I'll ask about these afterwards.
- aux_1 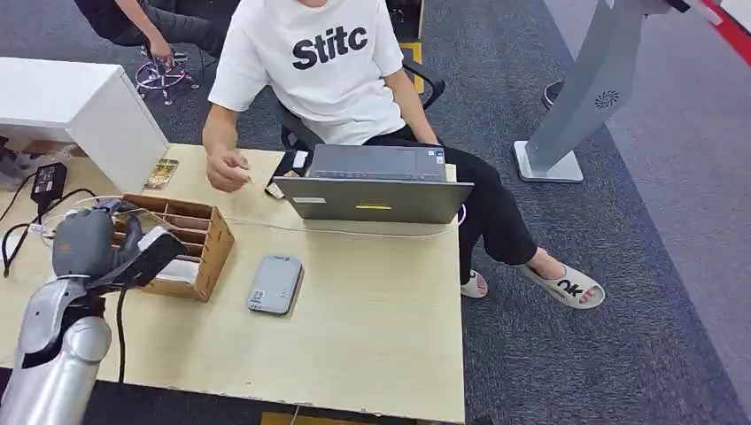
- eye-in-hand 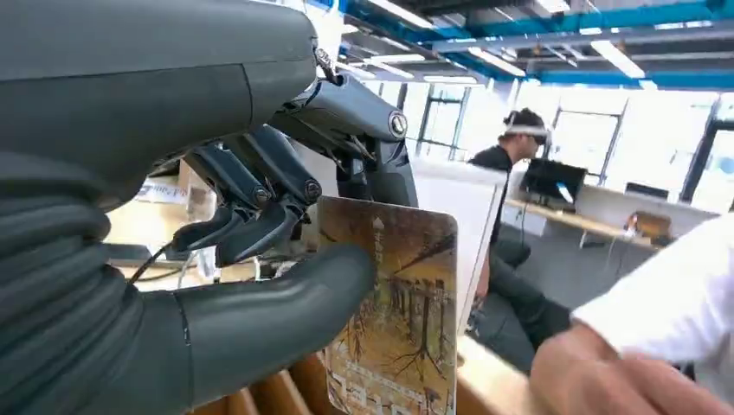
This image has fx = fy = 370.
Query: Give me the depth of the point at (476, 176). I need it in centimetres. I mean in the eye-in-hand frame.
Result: Roughly 46.2 centimetres.
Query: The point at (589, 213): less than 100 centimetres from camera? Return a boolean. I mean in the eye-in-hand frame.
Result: False
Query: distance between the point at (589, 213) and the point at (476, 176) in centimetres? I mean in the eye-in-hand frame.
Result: Roughly 233.6 centimetres.
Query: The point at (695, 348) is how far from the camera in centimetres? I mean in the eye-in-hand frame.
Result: Roughly 43.9 centimetres.
